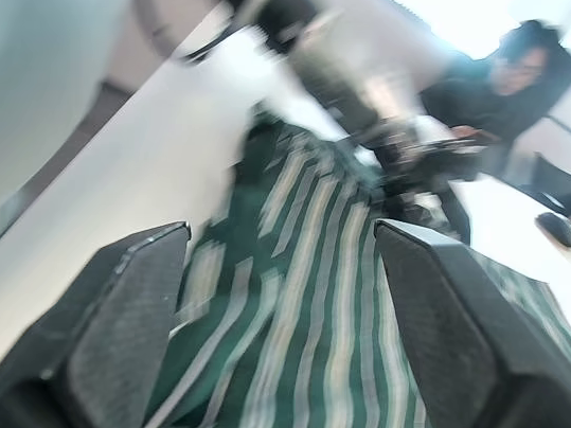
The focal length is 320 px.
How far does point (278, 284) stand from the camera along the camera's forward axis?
0.202m

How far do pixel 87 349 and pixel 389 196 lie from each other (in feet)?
0.971

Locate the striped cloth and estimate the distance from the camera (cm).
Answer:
(313, 304), 20.7 cm

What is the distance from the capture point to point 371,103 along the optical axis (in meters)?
0.290

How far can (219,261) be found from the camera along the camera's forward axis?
18.9cm

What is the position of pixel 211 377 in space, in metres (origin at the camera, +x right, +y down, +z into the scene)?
(-0.033, 0.073, 0.140)

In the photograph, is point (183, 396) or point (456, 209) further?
point (456, 209)

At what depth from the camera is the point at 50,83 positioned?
12.8 centimetres

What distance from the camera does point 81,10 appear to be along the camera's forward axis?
0.126 m

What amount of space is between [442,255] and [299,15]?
0.866 feet

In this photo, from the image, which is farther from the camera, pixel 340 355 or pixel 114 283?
pixel 340 355

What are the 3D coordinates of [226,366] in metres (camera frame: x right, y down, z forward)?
(-0.028, 0.071, 0.147)

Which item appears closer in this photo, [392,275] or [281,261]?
[392,275]

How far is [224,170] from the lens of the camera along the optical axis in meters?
0.266

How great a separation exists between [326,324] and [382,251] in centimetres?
11.6

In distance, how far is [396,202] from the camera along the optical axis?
1.030 feet

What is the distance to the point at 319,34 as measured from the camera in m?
0.270

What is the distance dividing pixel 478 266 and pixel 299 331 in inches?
5.42
